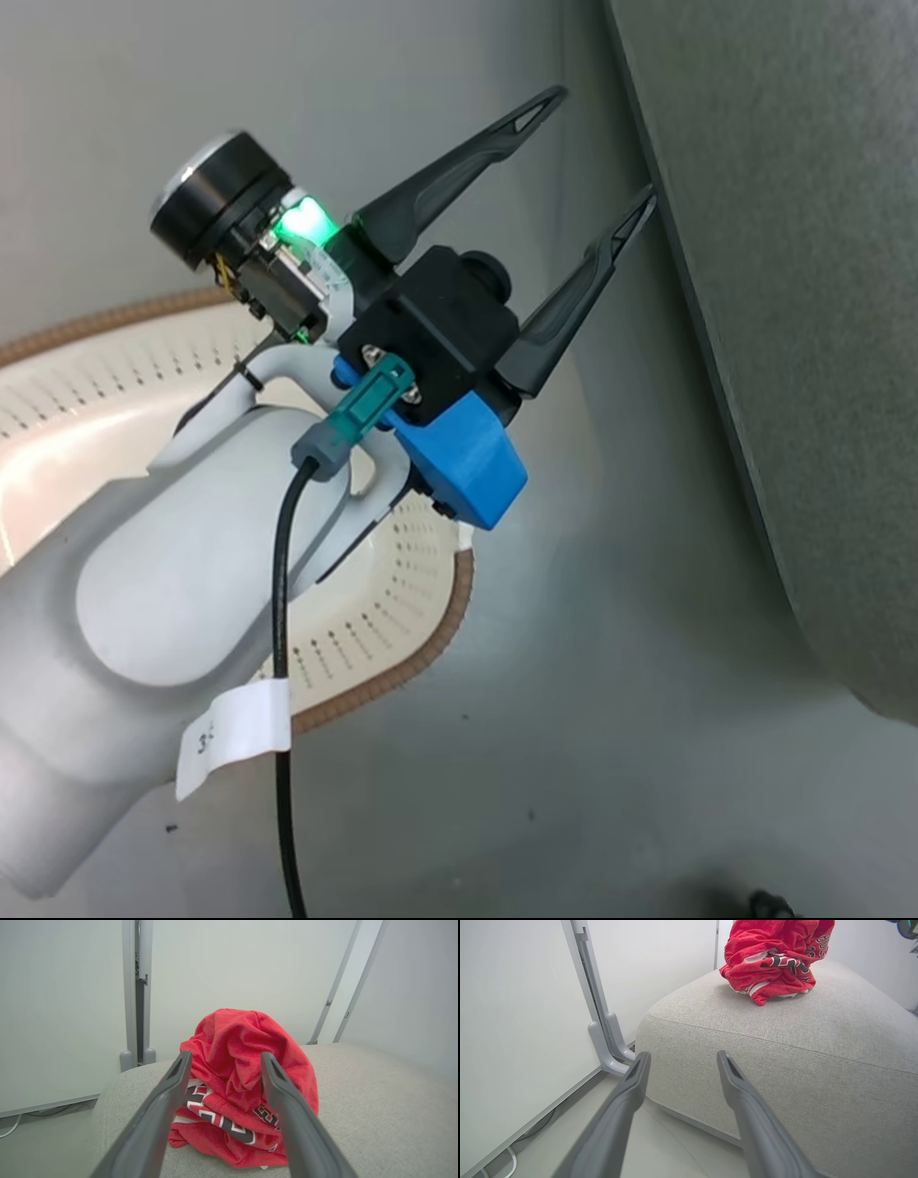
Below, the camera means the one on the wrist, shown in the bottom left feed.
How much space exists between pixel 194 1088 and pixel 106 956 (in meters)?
0.503

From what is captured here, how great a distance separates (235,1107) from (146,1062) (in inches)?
22.98

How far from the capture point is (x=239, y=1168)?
0.613ft

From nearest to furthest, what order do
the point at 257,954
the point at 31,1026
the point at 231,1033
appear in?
the point at 231,1033 → the point at 31,1026 → the point at 257,954

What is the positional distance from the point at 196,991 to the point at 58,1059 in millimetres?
482

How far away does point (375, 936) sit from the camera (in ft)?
2.866

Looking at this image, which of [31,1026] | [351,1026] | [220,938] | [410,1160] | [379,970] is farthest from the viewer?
[351,1026]

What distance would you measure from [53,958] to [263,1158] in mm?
621

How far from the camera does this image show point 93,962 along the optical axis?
18.03 inches

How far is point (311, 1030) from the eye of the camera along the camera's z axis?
3.895 feet

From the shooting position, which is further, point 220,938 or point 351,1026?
point 351,1026

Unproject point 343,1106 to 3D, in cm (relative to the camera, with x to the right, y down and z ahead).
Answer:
(20.9, 10.4, 30.7)

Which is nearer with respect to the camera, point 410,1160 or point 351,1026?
point 410,1160

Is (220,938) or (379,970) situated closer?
(220,938)

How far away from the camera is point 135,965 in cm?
52.2

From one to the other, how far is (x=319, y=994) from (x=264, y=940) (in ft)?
1.825

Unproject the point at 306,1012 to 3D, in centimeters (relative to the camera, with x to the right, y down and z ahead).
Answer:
(48.9, -21.8, 106.8)

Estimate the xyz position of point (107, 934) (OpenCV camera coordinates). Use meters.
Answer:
(-0.315, -0.300, 0.448)

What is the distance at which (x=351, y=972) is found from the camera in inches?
40.00

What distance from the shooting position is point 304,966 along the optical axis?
88.0 cm

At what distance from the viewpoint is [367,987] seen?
3.166ft

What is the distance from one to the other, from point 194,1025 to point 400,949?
103.2cm

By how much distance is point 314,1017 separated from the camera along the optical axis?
113.7 cm
